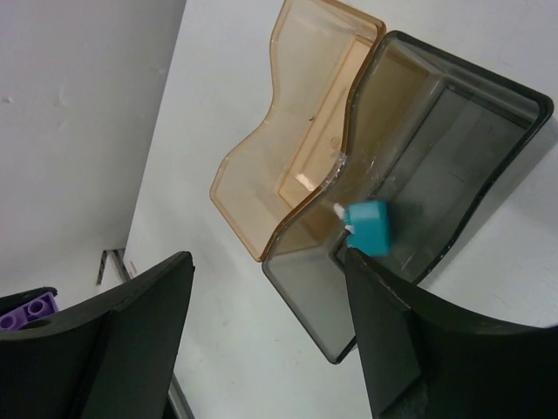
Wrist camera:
more remote of the spot at <273, 174> and the spot at <438, 161>:
the spot at <273, 174>
the spot at <534, 257> z-depth:
17.4 cm
range the spot at <534, 257> to the spot at <320, 287>:
12.2 cm
distance from camera to the spot at <212, 165>:
39.1 cm
which nearer the spot at <320, 287> vs the spot at <289, 200>:
the spot at <320, 287>
